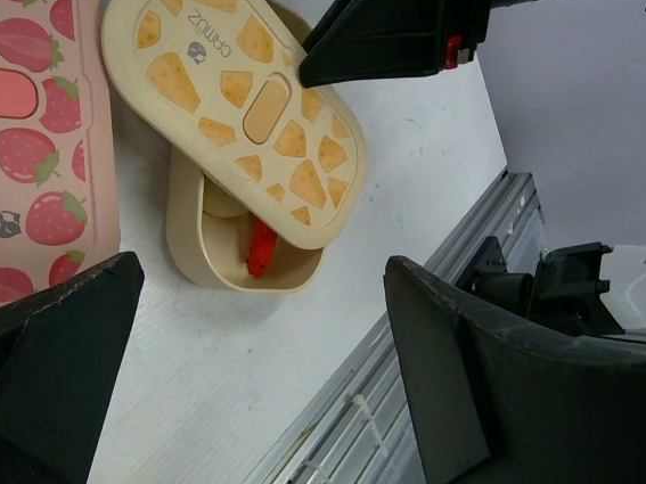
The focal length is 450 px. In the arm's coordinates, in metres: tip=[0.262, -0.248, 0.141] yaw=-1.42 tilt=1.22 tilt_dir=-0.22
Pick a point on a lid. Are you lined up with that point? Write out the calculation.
Lid: at (202, 57)
Where the gripper would land if lowered vertically: (101, 276)
Gap right in the picture: about 0.017 m
Gap up in the picture: about 0.109 m
Picture right, in the arm's axes = (cos(yaw), sin(yaw)) = (cos(-1.42), sin(-1.42)) = (0.150, -0.989)
Picture up, in the arm's axes = (-sin(yaw), cos(yaw)) = (0.989, 0.150)
Move = gap right * picture right + gap up * picture up = 0.017 * (0.150, -0.989) + 0.109 * (0.989, 0.150) = (0.110, 0.000) m
Goal = tip + move = (0.262, -0.248) + (0.110, 0.000) = (0.372, -0.248) m
Length of the move = sqrt(0.110^2 + 0.000^2) = 0.110 m
Lined up (within 0.02 m)? 0.110 >= 0.02, so no
